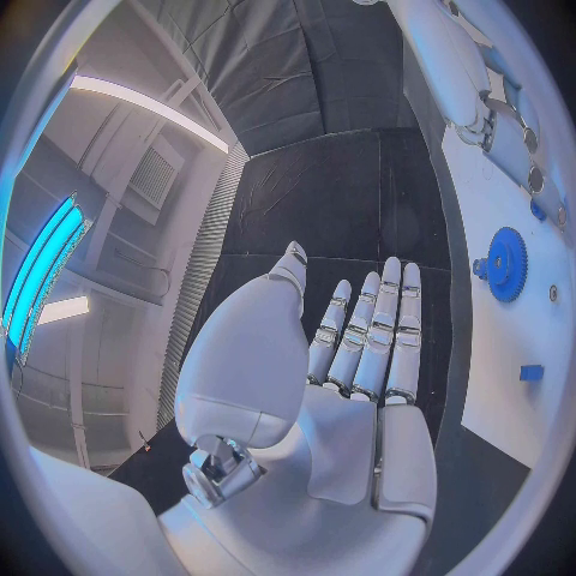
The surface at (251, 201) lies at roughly 107.1 cm from the camera.
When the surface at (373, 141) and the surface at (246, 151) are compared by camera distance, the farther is the surface at (246, 151).
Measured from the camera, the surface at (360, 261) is 65.7 cm away.
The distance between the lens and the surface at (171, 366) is 107.6 cm.
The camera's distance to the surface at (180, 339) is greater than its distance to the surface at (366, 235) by 42.9 cm.
